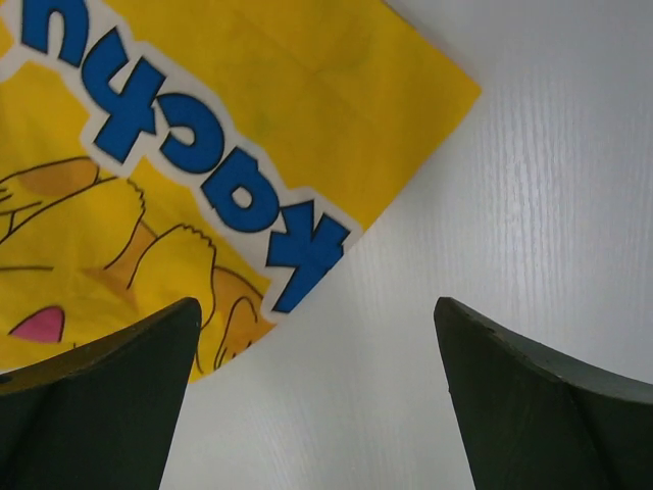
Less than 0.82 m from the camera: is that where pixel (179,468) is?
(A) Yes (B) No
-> (A) Yes
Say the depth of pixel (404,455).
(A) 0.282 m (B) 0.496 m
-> (A) 0.282 m
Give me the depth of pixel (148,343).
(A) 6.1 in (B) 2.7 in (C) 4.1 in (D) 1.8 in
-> (C) 4.1 in
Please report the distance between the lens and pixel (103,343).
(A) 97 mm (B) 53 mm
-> (A) 97 mm
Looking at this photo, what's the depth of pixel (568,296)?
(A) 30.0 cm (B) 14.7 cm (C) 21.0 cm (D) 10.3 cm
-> (C) 21.0 cm
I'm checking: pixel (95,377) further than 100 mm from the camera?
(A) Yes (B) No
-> (B) No
